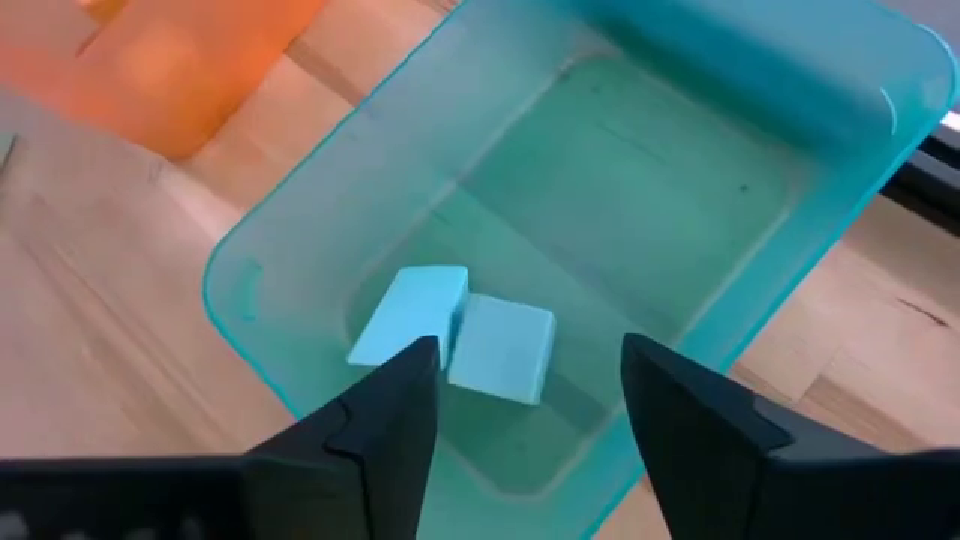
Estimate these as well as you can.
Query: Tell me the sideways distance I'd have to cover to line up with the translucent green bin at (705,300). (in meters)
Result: Estimate: 0.071 m to the right.
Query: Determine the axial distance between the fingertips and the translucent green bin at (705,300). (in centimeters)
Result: The translucent green bin at (705,300): 7.2 cm.
